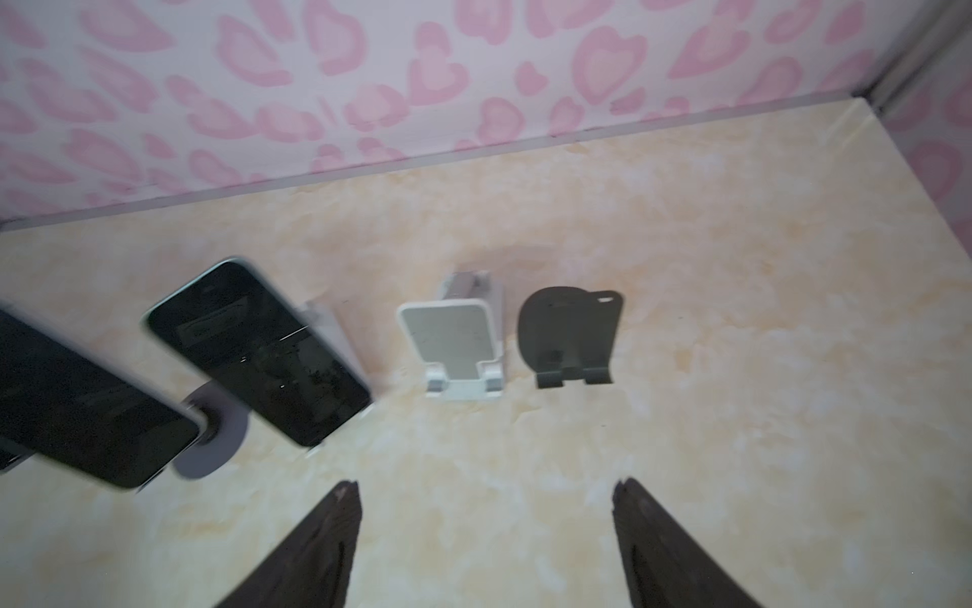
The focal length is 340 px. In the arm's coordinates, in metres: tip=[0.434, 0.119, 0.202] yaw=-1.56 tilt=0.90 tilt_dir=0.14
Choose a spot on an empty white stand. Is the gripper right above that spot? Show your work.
Empty white stand: at (458, 337)
Spot straight below the gripper: (522, 483)
Offset right in the image ≈ -0.039 m
Offset up in the image ≈ 0.090 m
Image right, in the arm's axes = (cos(yaw), sin(yaw)) = (cos(-1.56), sin(-1.56)) = (0.011, -1.000)
Image up, in the arm's axes = (-sin(yaw), cos(yaw)) = (1.000, 0.011)
Move = offset right × image right + offset up × image up = -0.039 × (0.011, -1.000) + 0.090 × (1.000, 0.011) = (0.090, 0.040) m
Goal = tip + move = (0.434, 0.119) + (0.090, 0.040) = (0.524, 0.159) m
Distance to move = √(0.090² + 0.040²) = 0.098 m
Lined up (within 0.02 m)? 0.098 ≥ 0.02, so no
